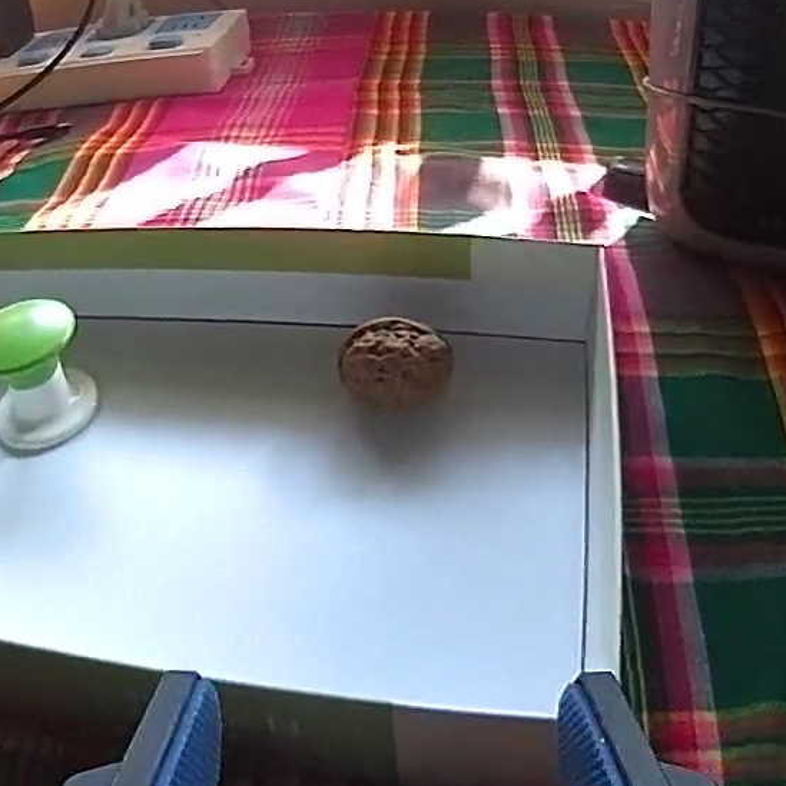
> Is the walnut at pixel x=390, y=361 small enough across to fit a 7 centimetres opening?
yep
